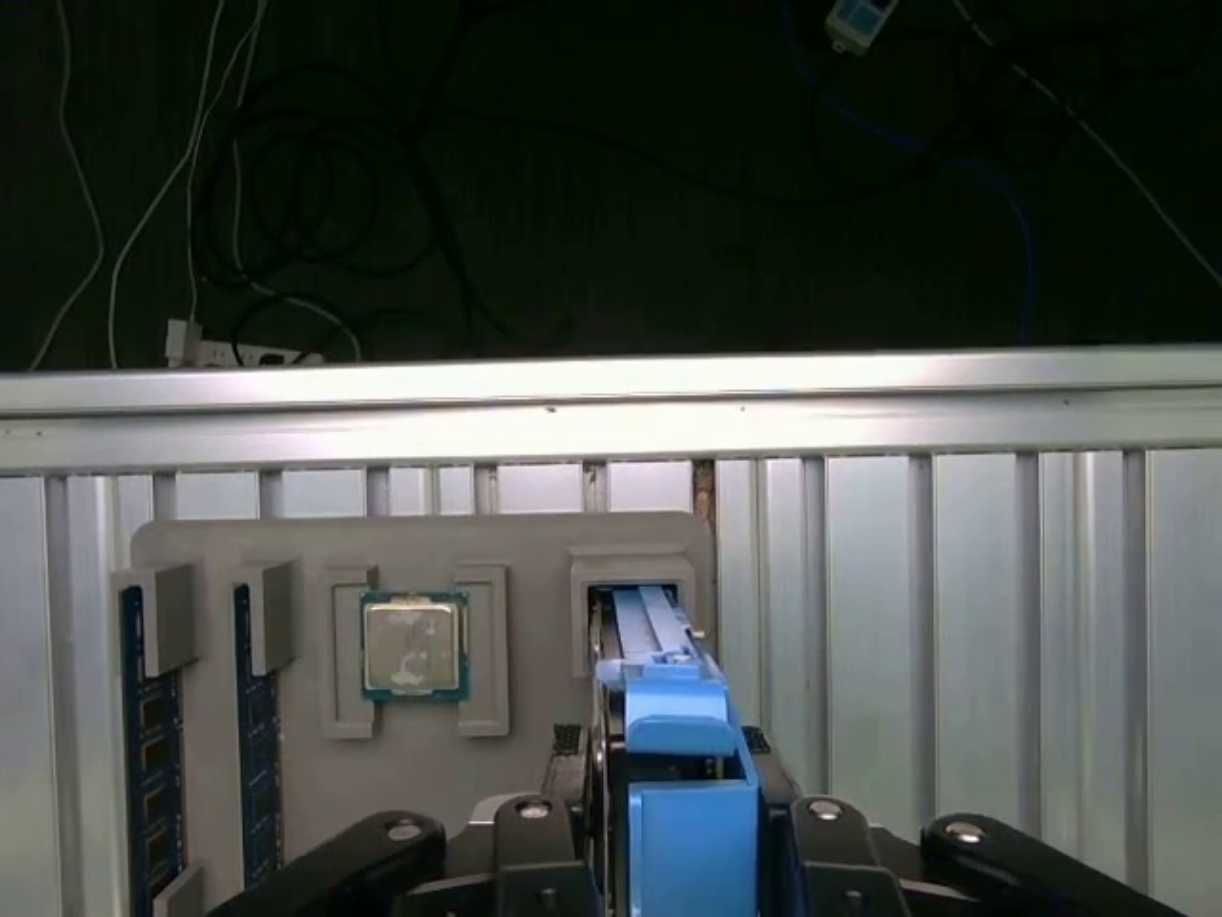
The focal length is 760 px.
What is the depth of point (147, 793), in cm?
25.1
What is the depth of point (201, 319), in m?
1.114
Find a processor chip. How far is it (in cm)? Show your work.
Pixel: (413, 631)
Opposite edges: (414, 595), (414, 698)
Size in pixels = 698 - 595 = 103 px
Actual size ≈ 3.6 cm
Distance from the camera = focal length × actual size / size in pixels = 760 × 3.6 / 103 = 26.6 cm
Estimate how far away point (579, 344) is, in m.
1.112
